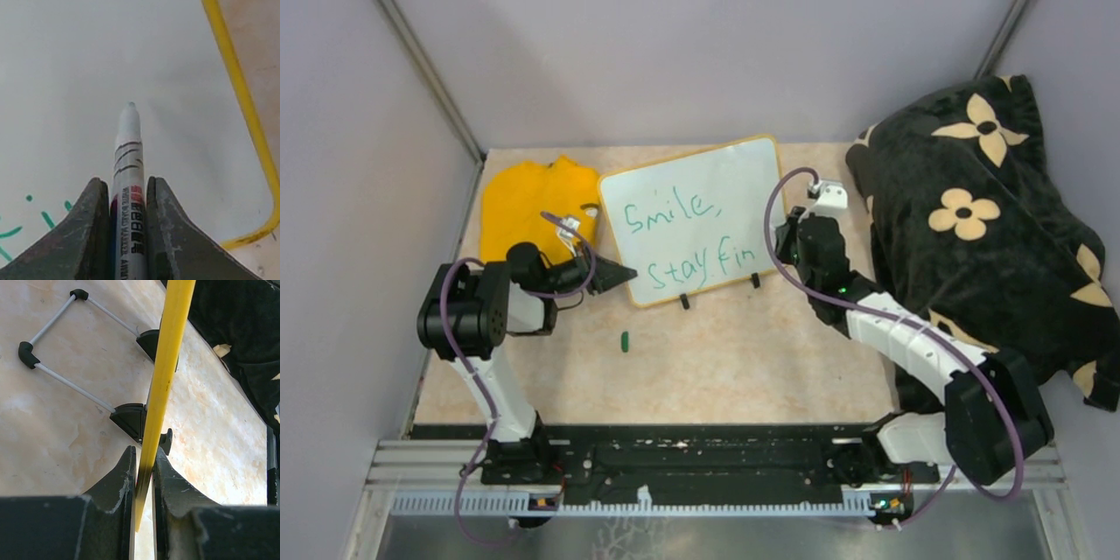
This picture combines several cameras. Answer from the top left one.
Query: Where along the depth axis is the surface at (217,261), counting from the camera?
Result: 87mm
Query: Using depth, how far is the surface at (30,0) from the marker located at (127,142)?
Result: 78mm
Query: Please verify whether the lens is less than 440mm from the surface at (30,0). Write 1 for yes and 0 for no.
Result: 1
